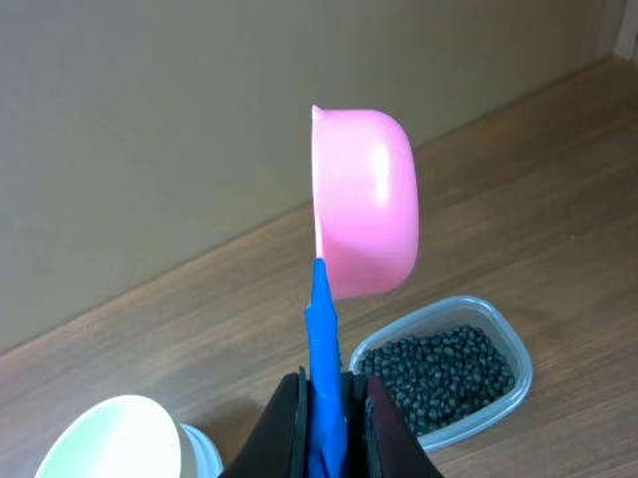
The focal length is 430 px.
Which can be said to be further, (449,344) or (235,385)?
(235,385)

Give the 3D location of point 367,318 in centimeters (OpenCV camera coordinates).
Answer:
(6.0, 9.8, 53.0)

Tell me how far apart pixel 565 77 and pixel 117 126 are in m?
0.654

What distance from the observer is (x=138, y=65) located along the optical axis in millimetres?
473

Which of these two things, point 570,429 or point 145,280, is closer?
point 570,429

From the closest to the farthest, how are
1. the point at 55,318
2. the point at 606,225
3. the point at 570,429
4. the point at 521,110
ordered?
the point at 570,429 < the point at 606,225 < the point at 521,110 < the point at 55,318

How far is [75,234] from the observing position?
60.0 centimetres

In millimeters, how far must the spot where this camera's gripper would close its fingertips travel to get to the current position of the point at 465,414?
340

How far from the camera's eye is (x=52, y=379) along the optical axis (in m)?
0.643

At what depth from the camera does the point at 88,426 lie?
1.497 ft

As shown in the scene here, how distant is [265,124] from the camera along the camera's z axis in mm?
569

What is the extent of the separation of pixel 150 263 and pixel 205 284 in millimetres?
99

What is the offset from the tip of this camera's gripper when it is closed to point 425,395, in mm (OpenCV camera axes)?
(96, 110, 301)

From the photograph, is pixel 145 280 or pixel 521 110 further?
pixel 145 280

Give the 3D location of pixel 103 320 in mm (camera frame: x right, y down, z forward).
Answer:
(-335, 127, 680)

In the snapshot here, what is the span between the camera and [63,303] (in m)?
0.681

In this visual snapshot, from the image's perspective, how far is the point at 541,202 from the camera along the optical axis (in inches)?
21.36

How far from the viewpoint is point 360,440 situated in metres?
0.079

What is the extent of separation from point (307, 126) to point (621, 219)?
1.338 ft

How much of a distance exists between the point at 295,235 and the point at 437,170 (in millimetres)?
233

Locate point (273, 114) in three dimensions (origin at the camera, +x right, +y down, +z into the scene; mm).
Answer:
(-59, -162, 563)

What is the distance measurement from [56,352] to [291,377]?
0.723 metres

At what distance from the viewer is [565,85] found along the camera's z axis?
2.126 ft

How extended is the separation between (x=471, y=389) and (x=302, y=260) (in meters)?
0.294

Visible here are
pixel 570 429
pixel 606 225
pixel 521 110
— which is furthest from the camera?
pixel 521 110

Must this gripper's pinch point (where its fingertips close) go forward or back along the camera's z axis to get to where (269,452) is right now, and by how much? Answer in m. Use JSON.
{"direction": "back", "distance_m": 0.032}

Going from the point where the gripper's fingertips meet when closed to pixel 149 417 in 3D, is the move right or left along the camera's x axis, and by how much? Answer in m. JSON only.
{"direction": "left", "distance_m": 0.178}
